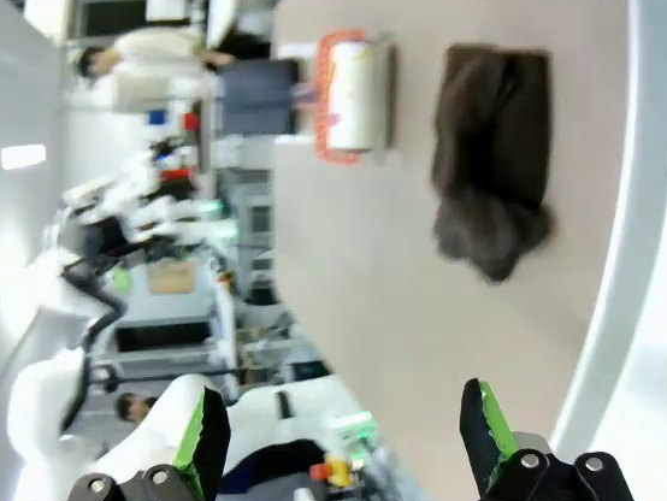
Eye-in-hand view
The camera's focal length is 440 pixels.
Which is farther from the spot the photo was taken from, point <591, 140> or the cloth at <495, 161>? The cloth at <495, 161>
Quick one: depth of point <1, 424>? 236.0 cm
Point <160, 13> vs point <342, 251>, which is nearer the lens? Point <342, 251>
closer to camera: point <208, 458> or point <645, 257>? Point <208, 458>
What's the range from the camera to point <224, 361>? 239.7 cm
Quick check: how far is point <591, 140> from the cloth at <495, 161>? 6.4 cm
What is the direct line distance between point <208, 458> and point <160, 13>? 458.8 cm
